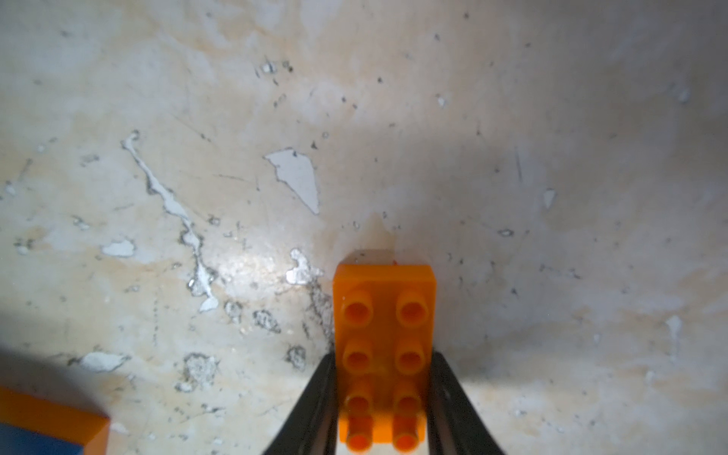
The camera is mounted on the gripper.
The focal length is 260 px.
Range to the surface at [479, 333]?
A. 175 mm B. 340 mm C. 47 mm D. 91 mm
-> D
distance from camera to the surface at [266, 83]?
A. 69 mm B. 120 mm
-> A
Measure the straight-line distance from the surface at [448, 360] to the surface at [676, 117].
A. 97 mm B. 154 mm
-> A
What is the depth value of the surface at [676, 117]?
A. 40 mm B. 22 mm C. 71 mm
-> C
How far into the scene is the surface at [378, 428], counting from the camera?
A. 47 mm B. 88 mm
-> B
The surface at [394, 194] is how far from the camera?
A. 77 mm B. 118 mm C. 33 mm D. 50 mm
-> A
